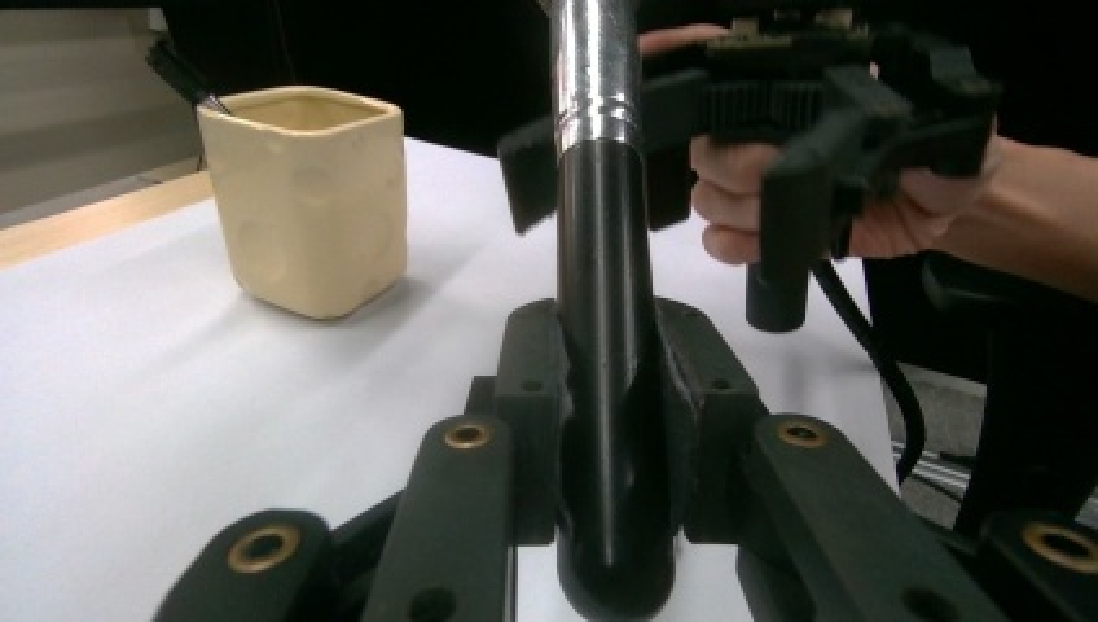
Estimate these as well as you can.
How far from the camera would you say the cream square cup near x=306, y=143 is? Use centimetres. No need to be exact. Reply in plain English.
Measured from the camera, the cream square cup near x=306, y=143 is 26 cm away.

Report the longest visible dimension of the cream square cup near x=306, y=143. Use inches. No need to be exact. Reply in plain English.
Lengthwise, the cream square cup near x=306, y=143 comes in at around 5 in.

